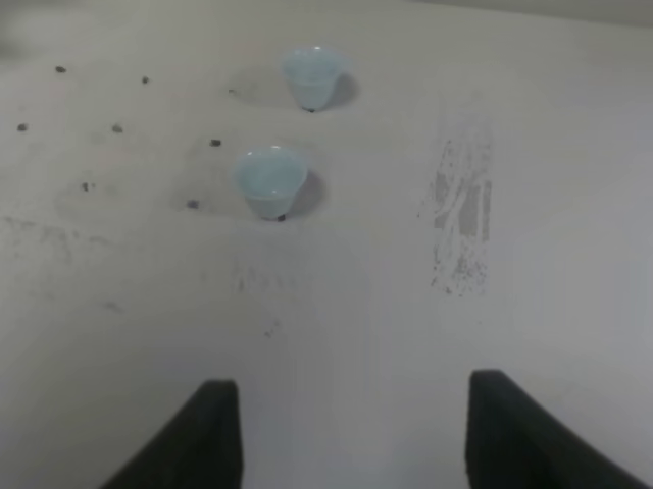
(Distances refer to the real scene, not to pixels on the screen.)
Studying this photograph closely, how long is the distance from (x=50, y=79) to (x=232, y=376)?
318 mm

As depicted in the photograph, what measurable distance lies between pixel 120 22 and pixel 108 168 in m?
0.196

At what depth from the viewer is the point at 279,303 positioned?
35.2 centimetres

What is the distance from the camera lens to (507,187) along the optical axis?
0.418m

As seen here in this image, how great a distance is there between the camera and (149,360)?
1.078ft

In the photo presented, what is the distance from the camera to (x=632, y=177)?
1.396 feet

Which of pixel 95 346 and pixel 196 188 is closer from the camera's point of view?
pixel 95 346

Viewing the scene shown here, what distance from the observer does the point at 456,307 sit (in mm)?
351

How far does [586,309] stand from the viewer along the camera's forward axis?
35.1 cm

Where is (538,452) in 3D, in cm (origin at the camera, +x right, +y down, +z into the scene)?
(3.0, 2.9, 8.7)

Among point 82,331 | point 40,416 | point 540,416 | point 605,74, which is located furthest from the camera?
point 605,74

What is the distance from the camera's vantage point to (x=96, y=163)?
0.432 m

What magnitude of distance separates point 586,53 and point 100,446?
0.480 meters

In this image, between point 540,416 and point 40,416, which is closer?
point 540,416

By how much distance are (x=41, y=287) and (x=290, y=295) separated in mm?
145

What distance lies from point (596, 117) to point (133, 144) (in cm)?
34.5

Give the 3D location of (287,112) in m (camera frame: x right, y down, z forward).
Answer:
(-0.028, -0.105, 0.472)

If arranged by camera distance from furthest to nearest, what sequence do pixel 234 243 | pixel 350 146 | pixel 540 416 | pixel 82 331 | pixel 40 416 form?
pixel 350 146, pixel 234 243, pixel 82 331, pixel 40 416, pixel 540 416

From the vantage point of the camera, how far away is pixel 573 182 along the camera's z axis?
42.1 centimetres

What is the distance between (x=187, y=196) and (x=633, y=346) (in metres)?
0.283

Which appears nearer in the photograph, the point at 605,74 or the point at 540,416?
the point at 540,416

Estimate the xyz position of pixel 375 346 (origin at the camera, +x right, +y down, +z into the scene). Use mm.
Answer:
(28, 53, 334)

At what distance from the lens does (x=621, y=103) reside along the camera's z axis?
0.483 m
